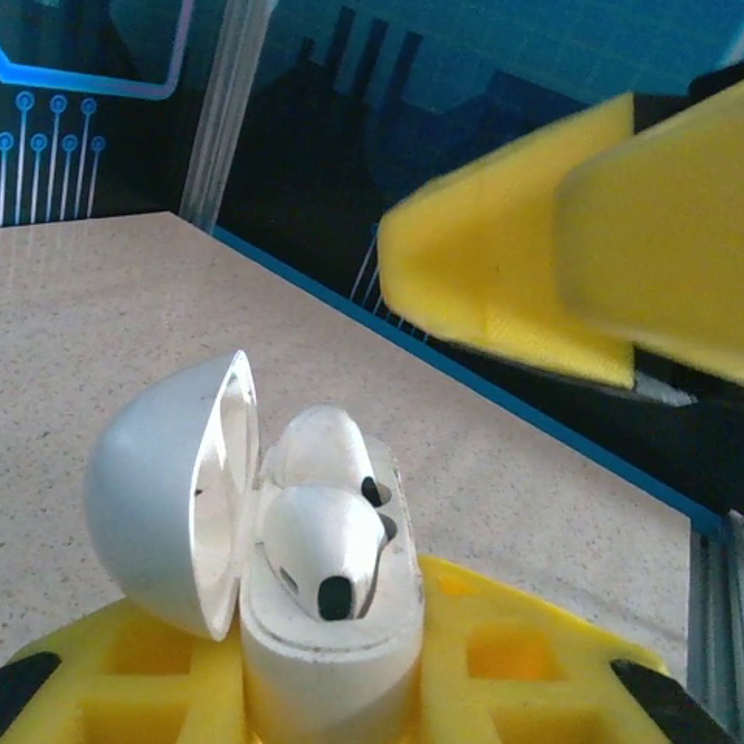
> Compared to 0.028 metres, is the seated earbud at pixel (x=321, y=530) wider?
no
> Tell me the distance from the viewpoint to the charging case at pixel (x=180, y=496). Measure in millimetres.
It's roughly 57 millimetres from the lens.
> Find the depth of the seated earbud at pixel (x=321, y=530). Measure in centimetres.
The camera is 6.2 centimetres from the seated earbud at pixel (x=321, y=530).
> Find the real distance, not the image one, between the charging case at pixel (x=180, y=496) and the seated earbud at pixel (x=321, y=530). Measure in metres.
roughly 0.015 metres
